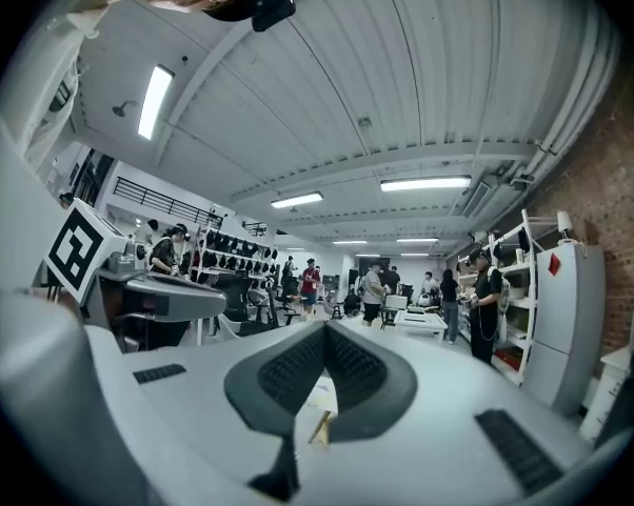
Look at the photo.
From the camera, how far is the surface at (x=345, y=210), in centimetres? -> Approximately 382.7 centimetres.
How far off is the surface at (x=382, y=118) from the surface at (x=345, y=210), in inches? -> Approximately 101.8 inches.
